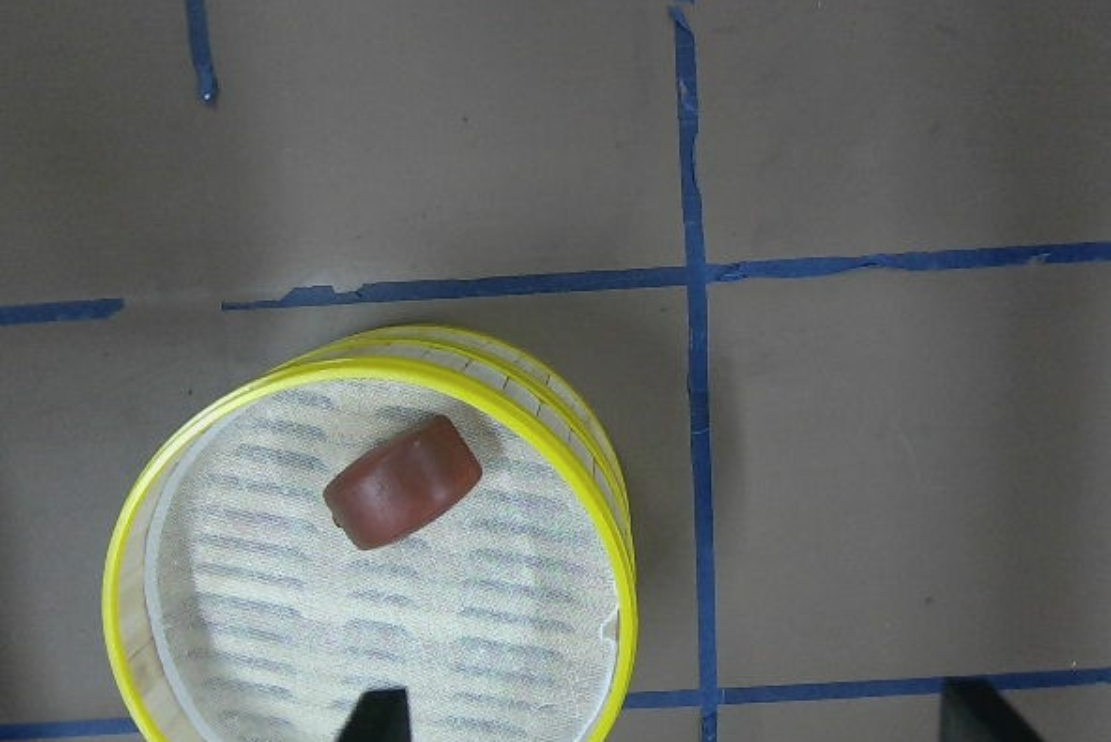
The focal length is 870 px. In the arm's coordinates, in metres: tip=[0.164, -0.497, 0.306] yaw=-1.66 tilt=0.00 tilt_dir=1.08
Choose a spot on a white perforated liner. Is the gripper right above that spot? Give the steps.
White perforated liner: pixel (485, 613)
Where the gripper would land: (630, 432)
Error right in the picture ≈ -0.070 m
Error up in the picture ≈ -0.069 m
Picture right, in the arm's axes = (cos(yaw), sin(yaw)) = (cos(-1.66), sin(-1.66)) = (-0.089, -0.996)
Picture up, in the arm's axes = (-sin(yaw), cos(yaw)) = (0.996, -0.089)
Move = error right × picture right + error up × picture up = -0.070 × (-0.089, -0.996) + (-0.069) × (0.996, -0.089) = (-0.062, 0.076) m
Target = tip + move = (0.164, -0.497) + (-0.062, 0.076) = (0.102, -0.421) m
Distance to move = √((-0.062)² + 0.076²) = 0.098 m
Lined up (within 0.02 m)? 0.098 ≥ 0.02, so no
